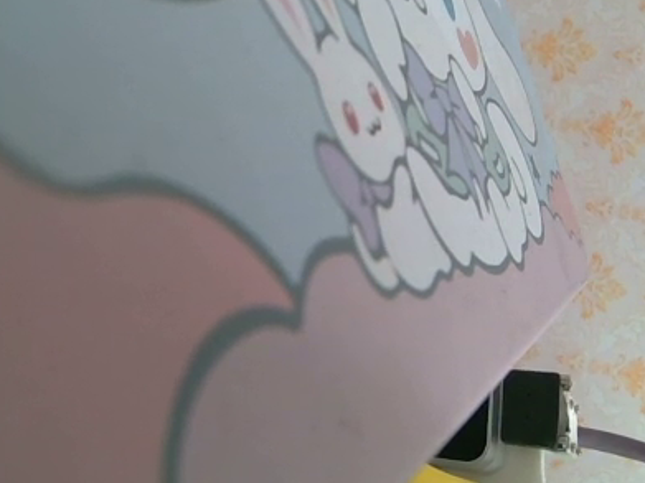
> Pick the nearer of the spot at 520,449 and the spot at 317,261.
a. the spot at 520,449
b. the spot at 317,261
b. the spot at 317,261
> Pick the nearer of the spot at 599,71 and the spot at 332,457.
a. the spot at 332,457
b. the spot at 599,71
a. the spot at 332,457
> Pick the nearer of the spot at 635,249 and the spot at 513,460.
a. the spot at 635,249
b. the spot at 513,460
b. the spot at 513,460
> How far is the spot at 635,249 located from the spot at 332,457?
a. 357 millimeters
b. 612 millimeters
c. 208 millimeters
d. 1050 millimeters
b. 612 millimeters
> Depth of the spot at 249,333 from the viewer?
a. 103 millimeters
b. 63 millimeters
b. 63 millimeters
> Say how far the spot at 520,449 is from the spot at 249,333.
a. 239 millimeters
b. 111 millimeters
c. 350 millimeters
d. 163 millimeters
d. 163 millimeters
